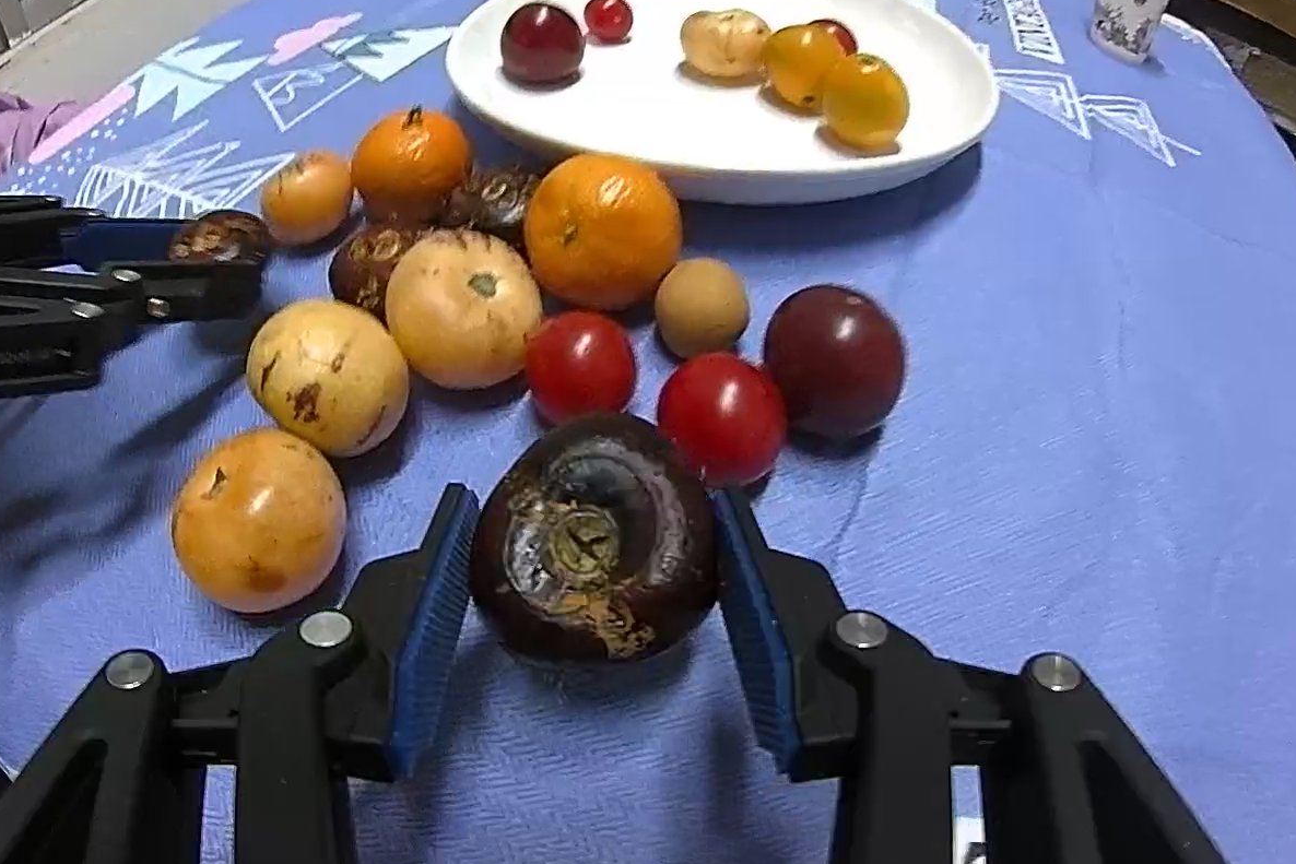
* **the chestnut at (591,561) width:** 0.040 meters.
* **the orange at (603,221) range from camera:** 0.184 meters.
* **the cloth at (1150,453) z-depth:** 0.153 meters.
